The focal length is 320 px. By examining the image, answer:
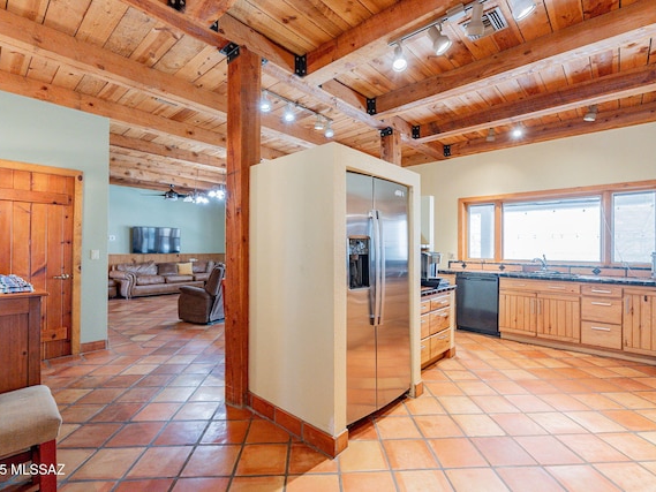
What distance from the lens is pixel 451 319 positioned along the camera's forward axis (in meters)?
3.43

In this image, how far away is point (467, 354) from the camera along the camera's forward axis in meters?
3.60

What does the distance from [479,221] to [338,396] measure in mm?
4304

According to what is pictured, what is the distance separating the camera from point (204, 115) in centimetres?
410

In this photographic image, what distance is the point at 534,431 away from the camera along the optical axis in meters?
2.09

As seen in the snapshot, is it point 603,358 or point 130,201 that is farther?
point 130,201

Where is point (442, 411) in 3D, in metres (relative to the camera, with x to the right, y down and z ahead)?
(0.86, 1.25, 2.35)

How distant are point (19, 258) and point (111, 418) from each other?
7.07 feet

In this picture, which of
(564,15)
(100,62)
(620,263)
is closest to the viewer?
(564,15)

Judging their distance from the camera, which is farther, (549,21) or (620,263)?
(620,263)

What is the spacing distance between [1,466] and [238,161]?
2.07 meters

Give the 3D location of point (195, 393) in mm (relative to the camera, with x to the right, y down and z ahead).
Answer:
(-1101, 1229, 2651)

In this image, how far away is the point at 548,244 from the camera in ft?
14.9

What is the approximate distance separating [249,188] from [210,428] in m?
1.72

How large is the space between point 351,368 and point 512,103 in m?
3.52

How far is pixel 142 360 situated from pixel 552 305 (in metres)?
4.72

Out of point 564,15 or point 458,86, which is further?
point 458,86

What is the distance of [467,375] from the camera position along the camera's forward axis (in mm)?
3021

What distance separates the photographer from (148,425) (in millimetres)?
2161

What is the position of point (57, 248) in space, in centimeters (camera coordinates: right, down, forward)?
(-291, 2, 345)

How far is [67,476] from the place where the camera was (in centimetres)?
167

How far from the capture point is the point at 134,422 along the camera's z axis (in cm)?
220

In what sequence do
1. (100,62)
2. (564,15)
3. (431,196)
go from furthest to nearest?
1. (431,196)
2. (100,62)
3. (564,15)
